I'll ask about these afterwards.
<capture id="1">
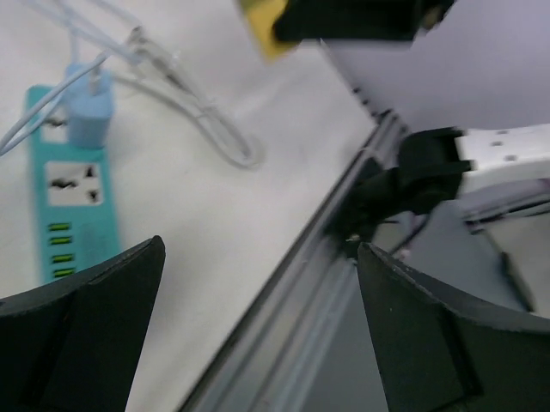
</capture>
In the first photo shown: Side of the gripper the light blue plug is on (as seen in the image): left
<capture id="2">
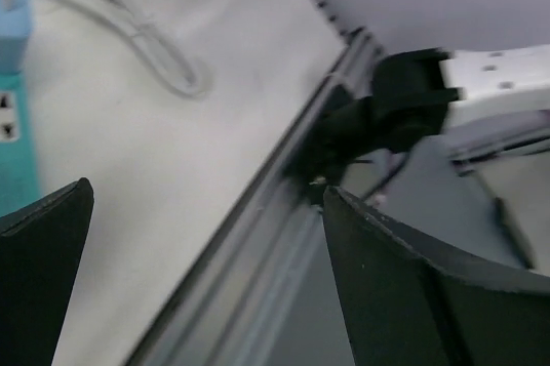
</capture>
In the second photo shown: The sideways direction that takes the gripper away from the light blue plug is right.
